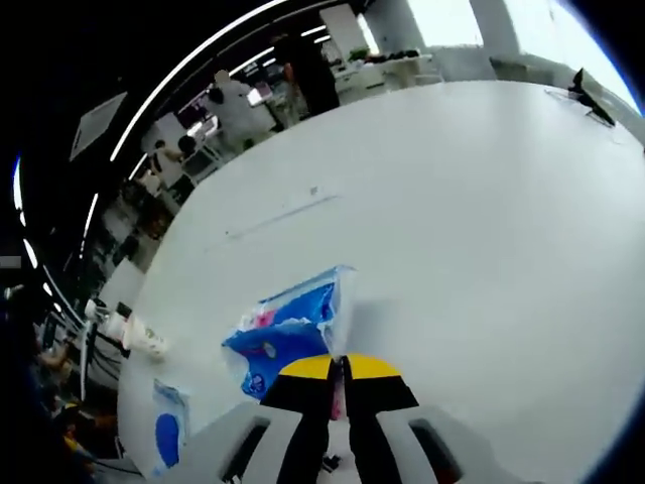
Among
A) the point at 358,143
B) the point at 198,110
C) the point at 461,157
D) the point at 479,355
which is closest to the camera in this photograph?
the point at 479,355

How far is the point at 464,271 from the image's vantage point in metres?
0.174

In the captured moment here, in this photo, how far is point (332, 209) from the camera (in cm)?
30.7

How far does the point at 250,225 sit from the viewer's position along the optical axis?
1.253ft

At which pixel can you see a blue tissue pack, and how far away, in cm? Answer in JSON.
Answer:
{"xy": [292, 333], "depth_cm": 12.4}

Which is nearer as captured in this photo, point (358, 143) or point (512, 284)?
point (512, 284)

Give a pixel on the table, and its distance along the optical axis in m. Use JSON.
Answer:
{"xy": [454, 222], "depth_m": 0.210}

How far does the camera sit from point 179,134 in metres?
2.580

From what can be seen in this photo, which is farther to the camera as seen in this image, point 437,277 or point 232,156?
point 232,156

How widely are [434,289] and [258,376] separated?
0.567ft

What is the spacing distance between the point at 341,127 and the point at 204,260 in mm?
486

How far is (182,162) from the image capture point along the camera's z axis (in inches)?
76.36

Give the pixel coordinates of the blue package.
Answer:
[166,434]

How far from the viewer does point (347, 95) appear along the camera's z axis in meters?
2.166

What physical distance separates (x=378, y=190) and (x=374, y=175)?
0.040 meters

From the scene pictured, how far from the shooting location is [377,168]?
1.070 feet

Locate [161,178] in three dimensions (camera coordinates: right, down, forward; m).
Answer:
(-2.421, -1.031, 2.160)

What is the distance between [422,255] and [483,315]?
3.39 inches

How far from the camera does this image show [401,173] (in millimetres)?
295

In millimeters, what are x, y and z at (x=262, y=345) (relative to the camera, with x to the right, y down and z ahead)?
(-53, 69, 142)
